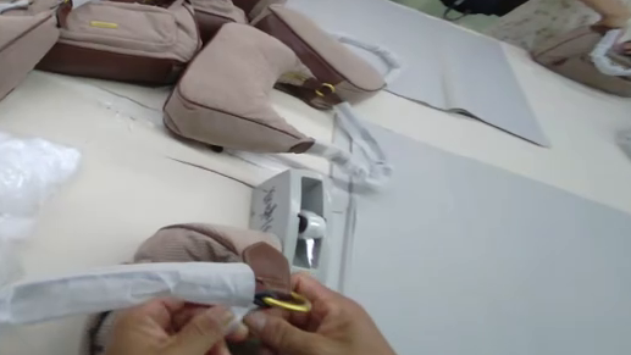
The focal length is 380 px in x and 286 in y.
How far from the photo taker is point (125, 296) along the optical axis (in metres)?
0.205

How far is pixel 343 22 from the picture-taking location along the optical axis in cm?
113.1

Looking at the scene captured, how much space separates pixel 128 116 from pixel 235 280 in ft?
1.401

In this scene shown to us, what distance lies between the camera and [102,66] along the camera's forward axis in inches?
20.50

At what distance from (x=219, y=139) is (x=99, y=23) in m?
0.301

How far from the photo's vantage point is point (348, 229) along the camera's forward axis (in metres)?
0.649

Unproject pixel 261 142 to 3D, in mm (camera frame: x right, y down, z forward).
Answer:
(-71, -64, 564)

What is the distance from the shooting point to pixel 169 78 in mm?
568

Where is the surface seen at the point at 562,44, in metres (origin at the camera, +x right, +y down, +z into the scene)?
(0.817, -0.630, 1.608)

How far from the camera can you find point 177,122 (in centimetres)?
53.2

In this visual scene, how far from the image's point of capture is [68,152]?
1.395ft

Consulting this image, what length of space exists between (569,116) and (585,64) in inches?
14.90

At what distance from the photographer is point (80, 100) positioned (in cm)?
51.2

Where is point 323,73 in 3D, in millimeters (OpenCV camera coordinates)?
(23, -261, 753)

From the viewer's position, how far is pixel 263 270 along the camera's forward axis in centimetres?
29.0

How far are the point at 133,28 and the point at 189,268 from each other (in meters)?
0.494

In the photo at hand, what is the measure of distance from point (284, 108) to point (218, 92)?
0.265 meters
